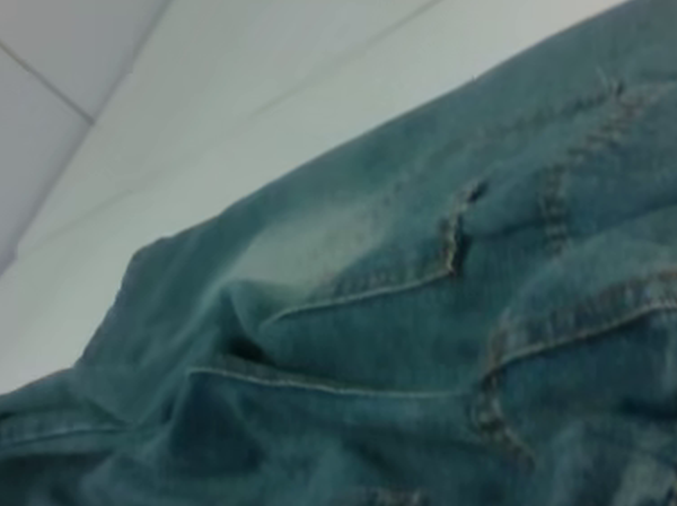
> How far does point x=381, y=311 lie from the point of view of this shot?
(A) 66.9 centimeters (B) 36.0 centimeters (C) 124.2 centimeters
(B)
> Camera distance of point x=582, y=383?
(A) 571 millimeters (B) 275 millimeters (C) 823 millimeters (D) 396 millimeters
(B)
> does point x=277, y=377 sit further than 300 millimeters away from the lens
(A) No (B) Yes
(B)
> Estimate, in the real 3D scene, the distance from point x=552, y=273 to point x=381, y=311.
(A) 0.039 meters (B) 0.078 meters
(B)
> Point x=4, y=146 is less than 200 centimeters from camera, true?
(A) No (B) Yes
(B)
